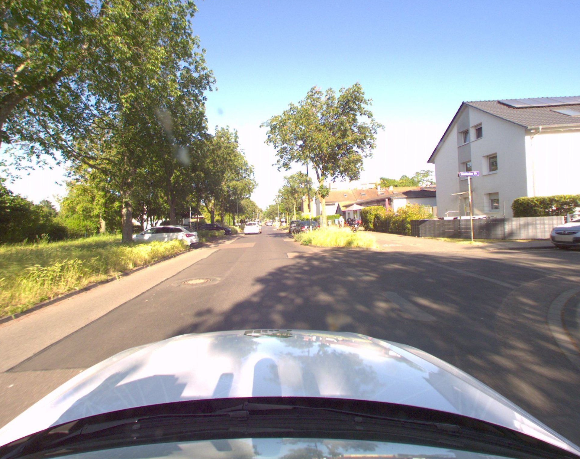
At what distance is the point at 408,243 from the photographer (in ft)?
51.0

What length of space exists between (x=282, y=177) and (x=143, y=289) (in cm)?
3386

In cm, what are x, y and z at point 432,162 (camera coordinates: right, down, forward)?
(1375, -653, 2985)

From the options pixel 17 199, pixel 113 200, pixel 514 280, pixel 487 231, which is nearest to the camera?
pixel 514 280

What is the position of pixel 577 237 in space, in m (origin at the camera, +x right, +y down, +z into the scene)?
(9.82, 0.26, 11.10)

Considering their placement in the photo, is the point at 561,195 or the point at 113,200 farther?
the point at 113,200

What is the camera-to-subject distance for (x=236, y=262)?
10.6 meters

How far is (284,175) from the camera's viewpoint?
4024 cm

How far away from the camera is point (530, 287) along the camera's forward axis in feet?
20.6

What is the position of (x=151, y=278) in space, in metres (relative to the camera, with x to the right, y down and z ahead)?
(-4.04, 1.40, 8.17)

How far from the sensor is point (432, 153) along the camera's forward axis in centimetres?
2903

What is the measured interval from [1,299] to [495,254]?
14.0 metres

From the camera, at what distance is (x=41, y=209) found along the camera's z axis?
1983cm

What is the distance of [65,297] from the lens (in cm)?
631

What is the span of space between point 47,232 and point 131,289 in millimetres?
20188

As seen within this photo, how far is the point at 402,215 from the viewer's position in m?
21.8

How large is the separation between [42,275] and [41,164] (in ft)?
44.1

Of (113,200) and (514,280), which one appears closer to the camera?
(514,280)

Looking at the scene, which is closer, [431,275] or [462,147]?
[431,275]

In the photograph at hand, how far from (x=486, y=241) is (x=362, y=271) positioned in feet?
31.5

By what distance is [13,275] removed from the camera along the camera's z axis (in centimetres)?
608

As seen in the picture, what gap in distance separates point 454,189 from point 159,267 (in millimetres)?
25639

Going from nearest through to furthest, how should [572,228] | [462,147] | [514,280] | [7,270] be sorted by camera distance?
[7,270]
[514,280]
[572,228]
[462,147]
